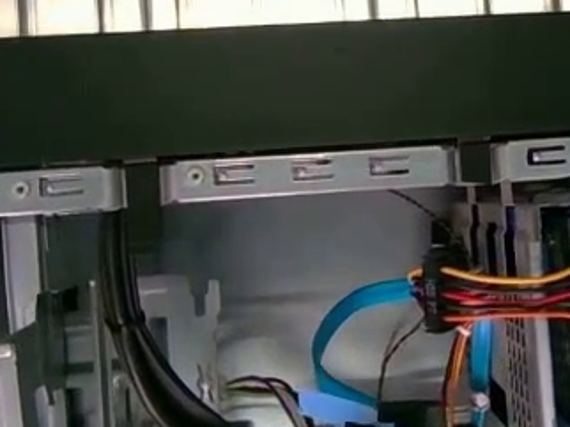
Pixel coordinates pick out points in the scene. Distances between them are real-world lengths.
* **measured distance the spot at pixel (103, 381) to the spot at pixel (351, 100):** 5.3 inches
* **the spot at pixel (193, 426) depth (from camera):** 10.1 inches
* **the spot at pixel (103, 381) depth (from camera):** 10.1 inches
